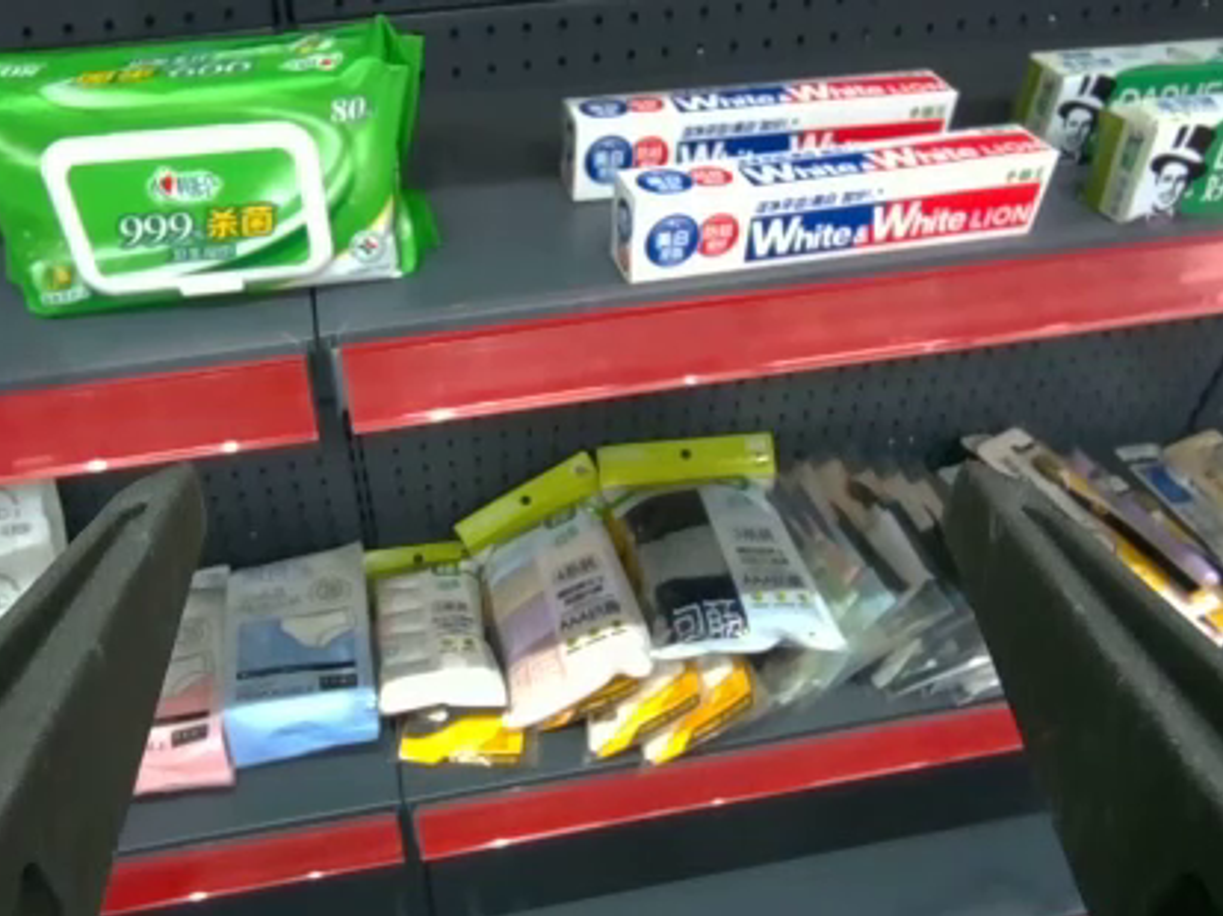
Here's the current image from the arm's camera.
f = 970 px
With col = 1 - int(2 * x / width), which index would the green wipes pack near [184, 163] get, column 1 or column 0? column 1
Applying a synthetic depth-of-field filter focused right near the lens, which would lose more detail, the wet wipes pack near [302, 695] or the green wipes pack near [184, 163]? the wet wipes pack
Does the wet wipes pack near [302, 695] miss out on being the less distant of it and the green wipes pack near [184, 163] from the lens? yes
